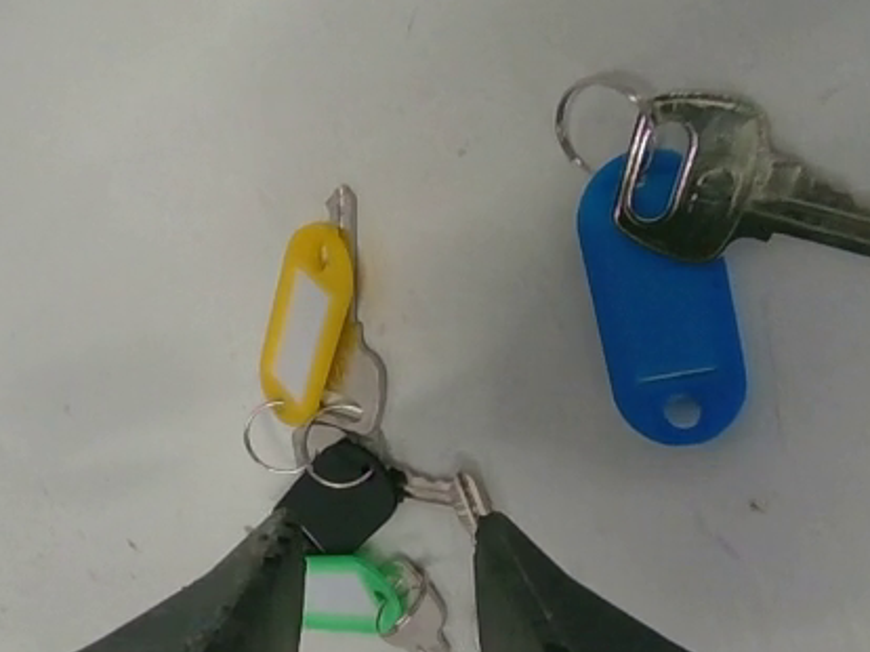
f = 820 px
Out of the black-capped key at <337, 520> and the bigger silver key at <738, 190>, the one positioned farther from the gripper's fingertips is the bigger silver key.
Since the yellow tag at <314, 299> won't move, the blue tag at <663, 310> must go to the left in the image to meet it.
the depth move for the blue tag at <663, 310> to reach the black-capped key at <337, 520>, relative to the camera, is farther
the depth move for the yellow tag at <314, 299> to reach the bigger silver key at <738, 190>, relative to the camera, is closer
